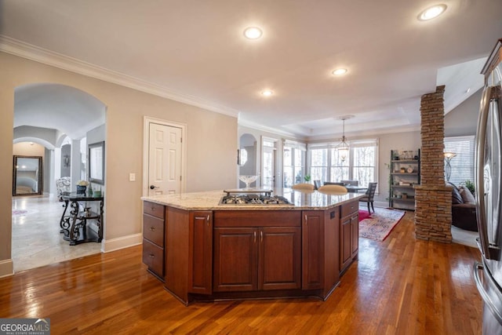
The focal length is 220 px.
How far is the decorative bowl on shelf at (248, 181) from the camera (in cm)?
301.2
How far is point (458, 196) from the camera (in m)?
4.803
